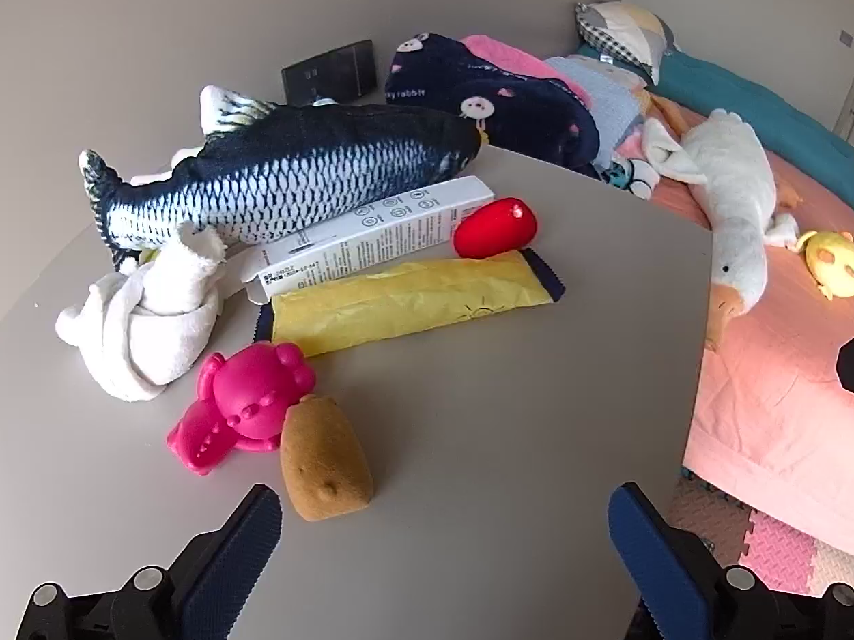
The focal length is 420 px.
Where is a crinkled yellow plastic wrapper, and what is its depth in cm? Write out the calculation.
Location: (416, 295)
Edges: (405, 263), (420, 331)
Size in pixels = √((420 - 405)² + (331 - 263)²) = 70 px
Actual size ≈ 3.3 cm
Distance from the camera = focal length · actual size / size in pixels = 420 · 3.3 / 70 = 19.8 cm
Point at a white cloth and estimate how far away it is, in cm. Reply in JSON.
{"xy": [143, 326], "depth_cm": 15.3}
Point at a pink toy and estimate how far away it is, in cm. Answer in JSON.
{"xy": [246, 391], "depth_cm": 14.4}
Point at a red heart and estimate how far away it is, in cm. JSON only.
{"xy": [504, 224], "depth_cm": 20.2}
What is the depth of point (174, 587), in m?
0.064
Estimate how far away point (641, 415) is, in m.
0.185
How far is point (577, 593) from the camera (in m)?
0.143
